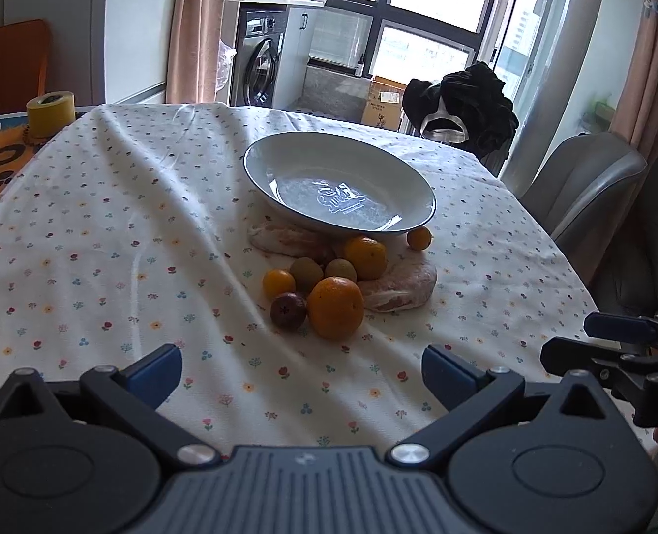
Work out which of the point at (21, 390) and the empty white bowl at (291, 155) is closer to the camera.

It's the point at (21, 390).

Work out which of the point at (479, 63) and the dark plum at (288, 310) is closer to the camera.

It's the dark plum at (288, 310).

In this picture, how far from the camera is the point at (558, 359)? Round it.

The camera is 16 cm from the point at (558, 359).

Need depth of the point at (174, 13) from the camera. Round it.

Roughly 92 cm.

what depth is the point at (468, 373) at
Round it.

The depth is 10 cm.

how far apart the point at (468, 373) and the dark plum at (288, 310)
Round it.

~16 cm

